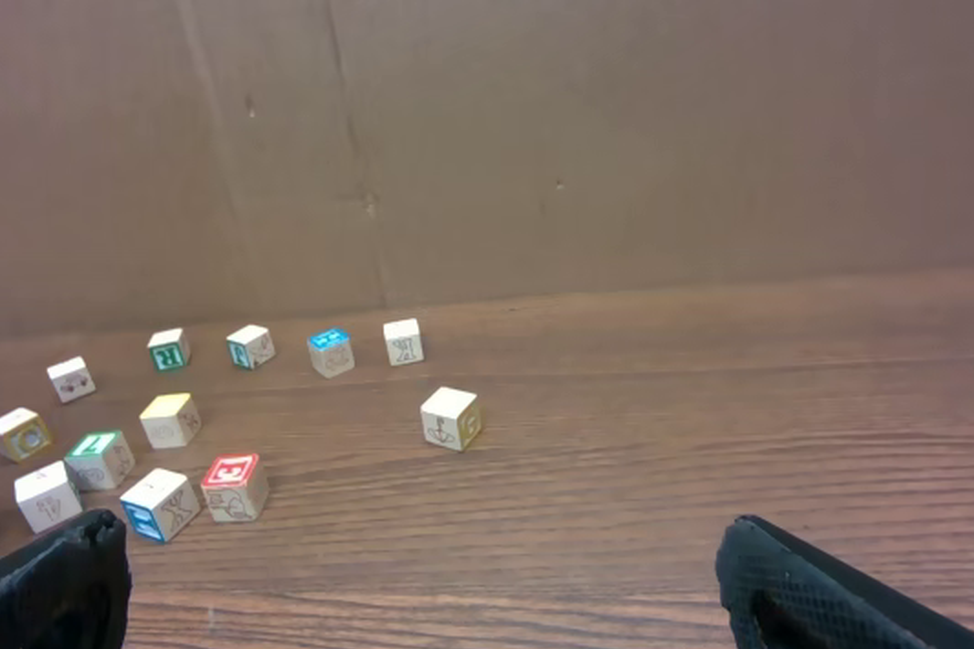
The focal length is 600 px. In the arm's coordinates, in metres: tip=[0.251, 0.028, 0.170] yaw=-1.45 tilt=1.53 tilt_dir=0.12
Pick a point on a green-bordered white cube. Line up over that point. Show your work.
Green-bordered white cube: at (99, 459)
Where the gripper would land: below the picture
Gap right in the picture ~ -0.265 m
Gap up in the picture ~ 0.262 m
Picture right, in the arm's axes = (cos(yaw), sin(yaw)) = (cos(-1.45), sin(-1.45)) = (0.121, -0.993)
Picture up, in the arm's axes = (-sin(yaw), cos(yaw)) = (0.993, 0.121)
Move = gap right * picture right + gap up * picture up = -0.265 * (0.121, -0.993) + 0.262 * (0.993, 0.121) = (0.228, 0.295) m
New position = tip + move = (0.251, 0.028) + (0.228, 0.295) = (0.479, 0.323) m
Length of the move = sqrt(0.228**2 + 0.295**2) = 0.373 m
Lined up to begin with (within 0.02 m)? 0.373 >= 0.02, so no
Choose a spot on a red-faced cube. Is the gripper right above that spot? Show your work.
Red-faced cube: at (236, 478)
Where the gripper would land: below the picture
Gap right in the picture ~ -0.149 m
Gap up in the picture ~ 0.219 m
Picture right, in the arm's axes = (cos(yaw), sin(yaw)) = (cos(-1.45), sin(-1.45)) = (0.121, -0.993)
Picture up, in the arm's axes = (-sin(yaw), cos(yaw)) = (0.993, 0.121)
Move = gap right * picture right + gap up * picture up = -0.149 * (0.121, -0.993) + 0.219 * (0.993, 0.121) = (0.199, 0.174) m
New position = tip + move = (0.251, 0.028) + (0.199, 0.174) = (0.450, 0.202) m
Length of the move = sqrt(0.199**2 + 0.174**2) = 0.264 m
Lined up (within 0.02 m)? 0.264 >= 0.02, so no
